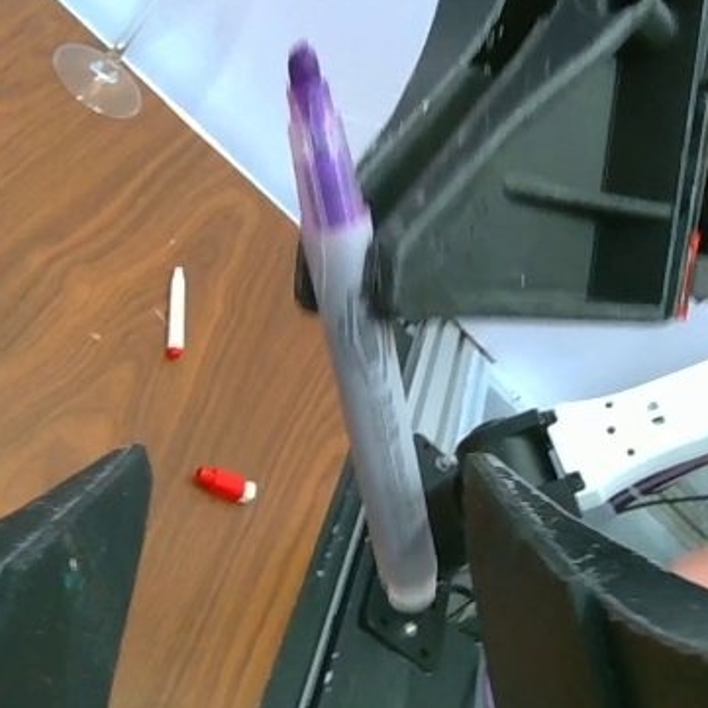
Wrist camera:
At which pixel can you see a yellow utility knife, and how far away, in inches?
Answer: No yellow utility knife in view
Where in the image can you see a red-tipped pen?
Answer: 175,310
